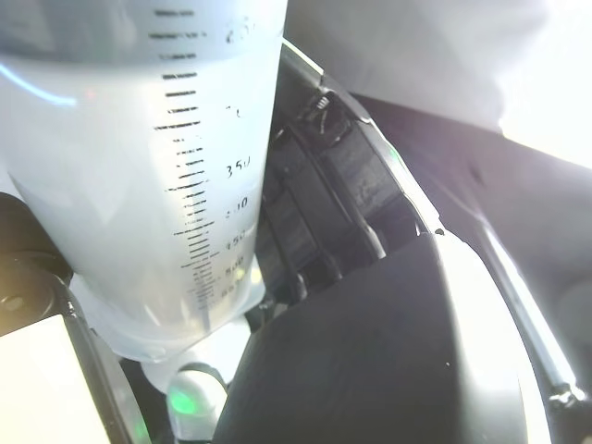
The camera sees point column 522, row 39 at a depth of 27.4 cm.
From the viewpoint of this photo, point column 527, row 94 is 29.6 cm away.
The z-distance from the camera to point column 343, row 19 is 31.9 cm.
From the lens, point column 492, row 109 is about 31.2 cm away.
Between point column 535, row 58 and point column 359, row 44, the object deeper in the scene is point column 359, row 44.
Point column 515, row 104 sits 30.4 cm from the camera.
